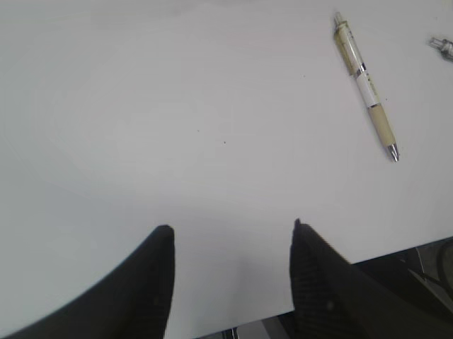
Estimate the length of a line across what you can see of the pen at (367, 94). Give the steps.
Physical size ≈ 14.7 cm
Edges: (335, 17), (396, 161)
Apparent size = sqrt((396 - 335)^2 + (161 - 17)^2) = 156 px
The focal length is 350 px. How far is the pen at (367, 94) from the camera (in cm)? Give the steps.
Distance = focal length * physical size / apparent size = 350 * 14.7 / 156 = 33.0 cm
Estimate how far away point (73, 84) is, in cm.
30.9
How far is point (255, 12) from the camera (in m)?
0.329
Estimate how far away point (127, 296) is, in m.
0.076
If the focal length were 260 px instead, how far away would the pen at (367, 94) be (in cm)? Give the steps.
Distance = focal length * physical size / apparent size = 260 * 14.7 / 156 = 24.5 cm
